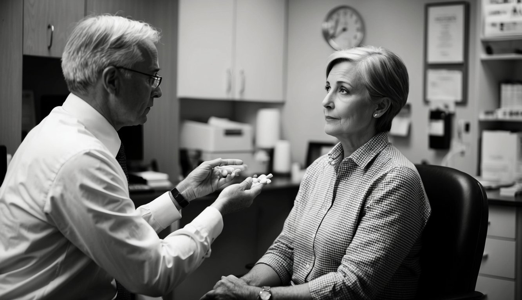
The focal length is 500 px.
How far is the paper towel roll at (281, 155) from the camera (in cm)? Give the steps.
Edges: (283, 139), (281, 174)
Real size ≈ 27.3 cm
Apparent size = √((283 − 281)² + (174 − 139)²) = 35 px
Depth = focal length × real size / apparent size = 500 × 27.3 / 35 = 390.0 cm
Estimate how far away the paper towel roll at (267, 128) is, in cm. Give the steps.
Edges: (268, 108), (267, 148)
Real size ≈ 31.8 cm
Apparent size = √((268 − 267)² + (148 − 108)²) = 40 px
Depth = focal length × real size / apparent size = 500 × 31.8 / 40 = 397.5 cm
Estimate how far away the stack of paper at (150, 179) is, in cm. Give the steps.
Edges: (132, 174), (170, 180)
Real size ≈ 22.7 cm
Apparent size = √((170 − 132)² + (180 − 174)²) = 38 px
Depth = focal length × real size / apparent size = 500 × 22.7 / 38 = 298.7 cm
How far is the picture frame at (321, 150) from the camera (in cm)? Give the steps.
Edges: (304, 165), (335, 143)
Real size ≈ 29.8 cm
Apparent size = √((335 − 304)² + (165 − 143)²) = 38 px
Depth = focal length × real size / apparent size = 500 × 29.8 / 38 = 392.1 cm
